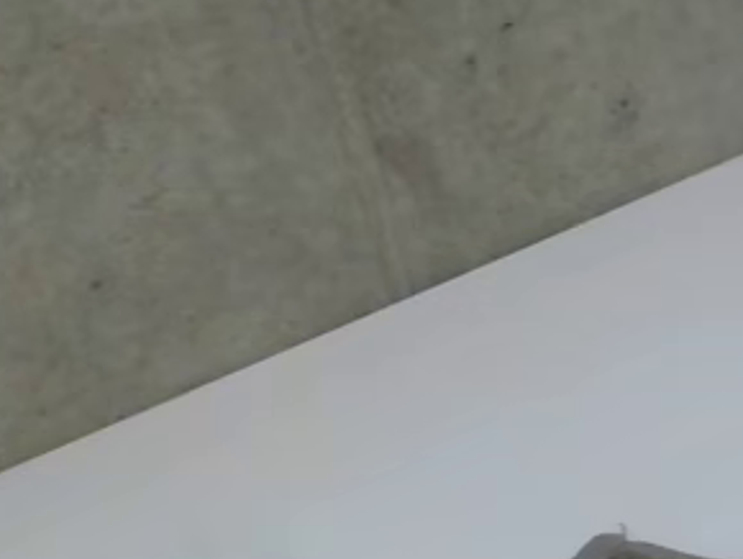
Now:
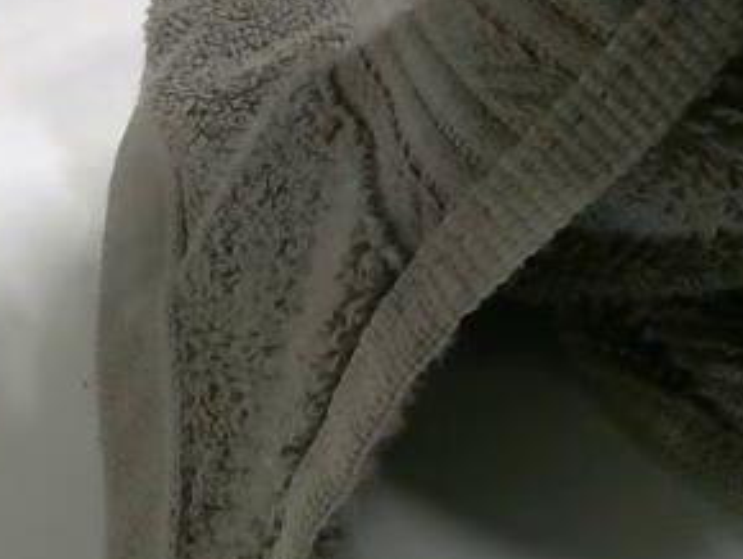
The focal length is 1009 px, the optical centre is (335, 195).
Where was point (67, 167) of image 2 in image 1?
out of view
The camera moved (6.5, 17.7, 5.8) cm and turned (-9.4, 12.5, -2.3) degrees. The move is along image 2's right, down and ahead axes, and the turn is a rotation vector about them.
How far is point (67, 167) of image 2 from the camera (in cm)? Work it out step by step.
Match in image 1: out of view, so can't triangulate
Depth by eye: about 25.6 cm
